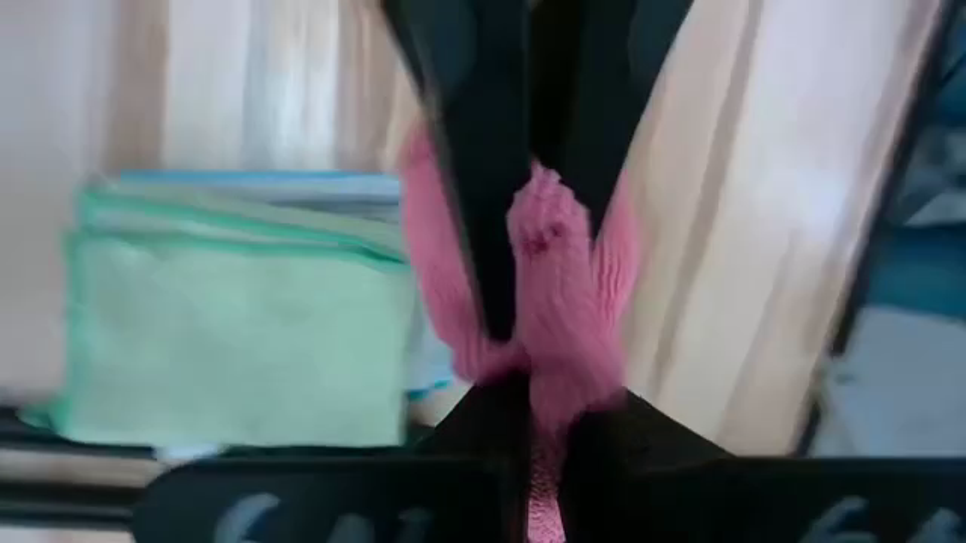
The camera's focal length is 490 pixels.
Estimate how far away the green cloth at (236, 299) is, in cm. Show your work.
True size ≈ 13.5 cm
Endpoints: (221, 442), (247, 202)
Size in the image = √((247 - 221)² + (442 - 202)²) = 241 px
Depth = focal length · true size / size in the image = 490 · 13.5 / 241 = 27.4 cm
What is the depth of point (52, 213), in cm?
29.2
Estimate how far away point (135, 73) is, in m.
0.282
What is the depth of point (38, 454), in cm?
32.2
